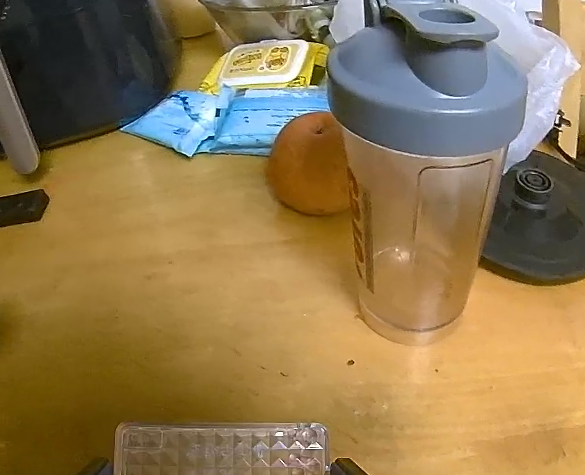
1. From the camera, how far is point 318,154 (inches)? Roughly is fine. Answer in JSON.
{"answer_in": 15}
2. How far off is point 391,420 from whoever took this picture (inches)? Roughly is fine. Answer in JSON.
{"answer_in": 11}
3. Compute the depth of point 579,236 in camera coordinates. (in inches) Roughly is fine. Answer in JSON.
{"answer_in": 14}
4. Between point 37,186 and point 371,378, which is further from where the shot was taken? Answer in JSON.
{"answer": "point 37,186"}
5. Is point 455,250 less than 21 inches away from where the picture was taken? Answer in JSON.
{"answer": true}
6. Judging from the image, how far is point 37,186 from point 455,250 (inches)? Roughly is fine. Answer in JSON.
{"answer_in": 17}
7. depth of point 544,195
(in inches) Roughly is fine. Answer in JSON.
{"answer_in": 14}
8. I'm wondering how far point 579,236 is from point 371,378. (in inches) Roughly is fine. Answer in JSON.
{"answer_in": 8}
